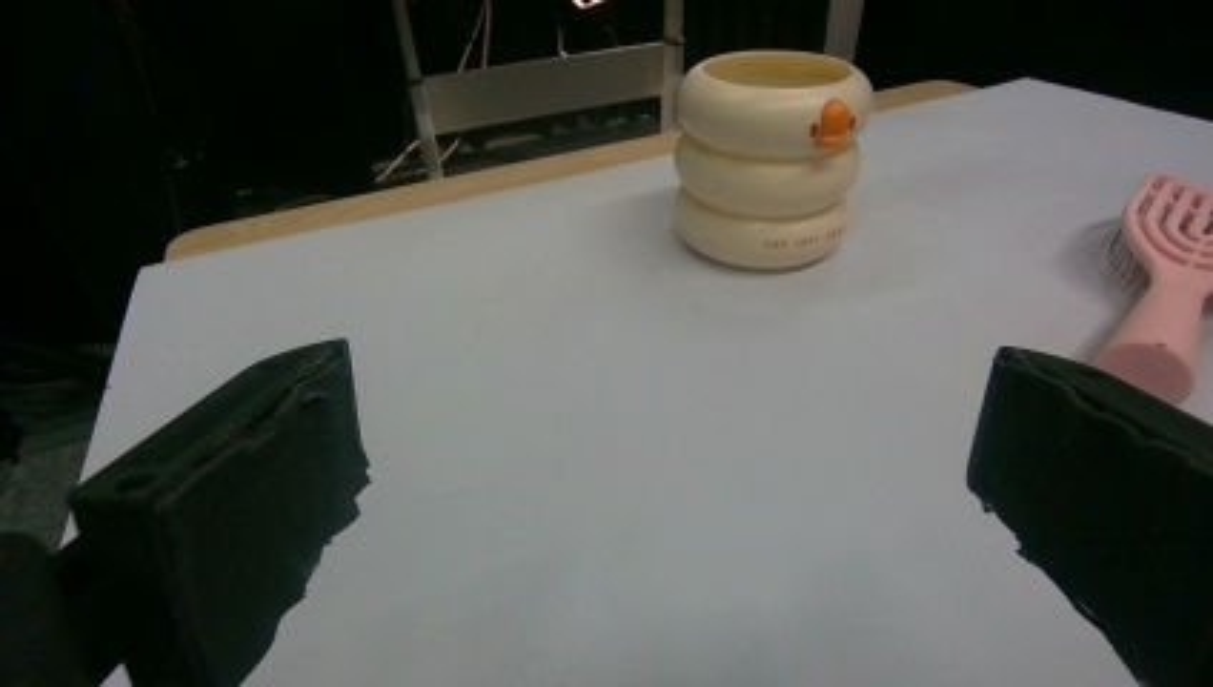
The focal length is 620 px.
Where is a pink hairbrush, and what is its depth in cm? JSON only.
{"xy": [1151, 350], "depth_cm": 24.6}
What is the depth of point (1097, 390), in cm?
7.2
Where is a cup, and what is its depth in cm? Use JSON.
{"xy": [773, 107], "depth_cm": 29.8}
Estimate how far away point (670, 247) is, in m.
0.381
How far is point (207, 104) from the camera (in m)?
1.674
